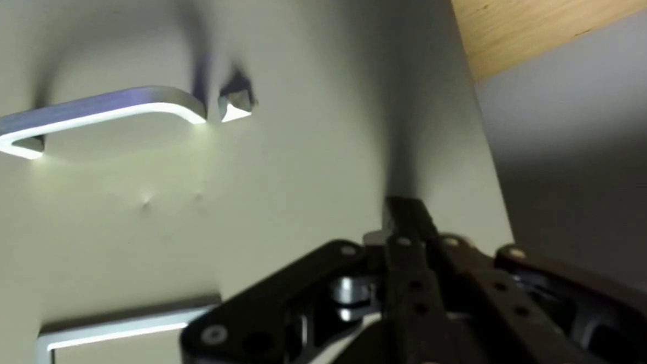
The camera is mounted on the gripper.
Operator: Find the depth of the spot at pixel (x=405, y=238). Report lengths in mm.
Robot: 128mm.
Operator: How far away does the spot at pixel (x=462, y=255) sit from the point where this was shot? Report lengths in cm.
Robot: 11.9cm.
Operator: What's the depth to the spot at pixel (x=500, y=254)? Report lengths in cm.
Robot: 12.0cm.
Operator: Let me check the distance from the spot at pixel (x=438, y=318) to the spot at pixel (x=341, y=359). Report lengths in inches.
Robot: 0.9in.
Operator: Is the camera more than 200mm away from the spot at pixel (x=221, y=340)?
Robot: Nope.
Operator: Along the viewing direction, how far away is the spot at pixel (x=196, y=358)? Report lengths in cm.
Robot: 7.8cm.
